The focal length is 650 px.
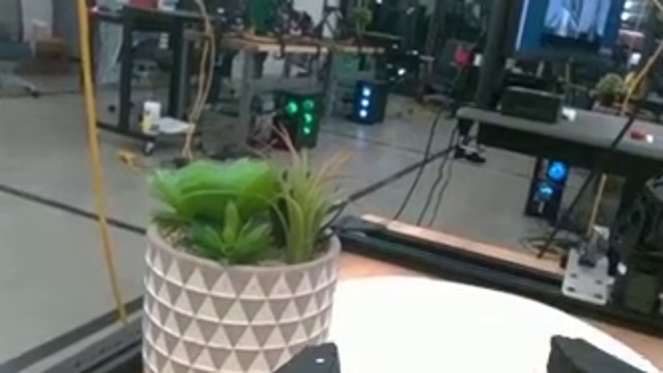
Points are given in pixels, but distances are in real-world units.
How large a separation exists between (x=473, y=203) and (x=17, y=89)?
13.484 feet

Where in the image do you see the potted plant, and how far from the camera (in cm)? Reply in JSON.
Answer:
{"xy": [239, 283], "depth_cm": 37.9}

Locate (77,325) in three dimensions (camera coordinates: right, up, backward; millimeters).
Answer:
(-860, -476, -2231)

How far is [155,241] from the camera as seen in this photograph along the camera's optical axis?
410 millimetres

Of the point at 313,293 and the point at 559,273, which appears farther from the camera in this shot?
the point at 559,273

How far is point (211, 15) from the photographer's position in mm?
4898

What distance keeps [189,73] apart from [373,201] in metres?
2.039

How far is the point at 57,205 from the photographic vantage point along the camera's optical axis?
3.302 metres

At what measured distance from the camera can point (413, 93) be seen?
5.385 meters

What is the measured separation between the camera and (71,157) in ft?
13.474

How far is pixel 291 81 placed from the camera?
5.031 metres

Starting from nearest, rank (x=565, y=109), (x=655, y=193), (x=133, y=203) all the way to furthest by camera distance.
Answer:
(x=655, y=193) → (x=565, y=109) → (x=133, y=203)

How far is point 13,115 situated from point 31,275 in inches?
109.95

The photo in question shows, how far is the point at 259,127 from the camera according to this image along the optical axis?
4947 mm

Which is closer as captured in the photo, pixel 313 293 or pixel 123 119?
pixel 313 293

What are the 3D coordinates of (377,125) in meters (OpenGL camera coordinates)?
(0.392, 0.497, -5.451)

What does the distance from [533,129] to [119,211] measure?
8.572 feet

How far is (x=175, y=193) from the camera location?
0.426 metres
